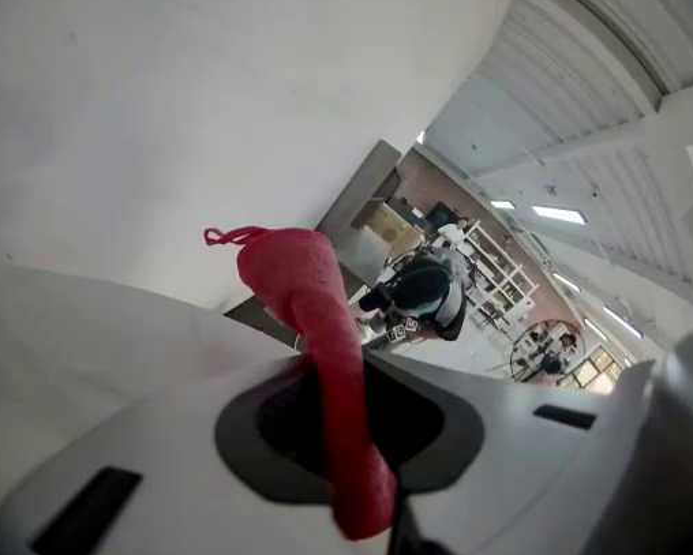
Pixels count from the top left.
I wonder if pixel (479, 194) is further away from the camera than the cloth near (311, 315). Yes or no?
yes

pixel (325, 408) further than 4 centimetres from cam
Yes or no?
yes

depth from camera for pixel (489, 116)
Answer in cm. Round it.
190 centimetres

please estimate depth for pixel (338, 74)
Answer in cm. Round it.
31 centimetres

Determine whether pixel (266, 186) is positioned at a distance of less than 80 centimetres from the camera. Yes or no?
yes

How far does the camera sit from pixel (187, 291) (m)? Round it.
0.47 metres

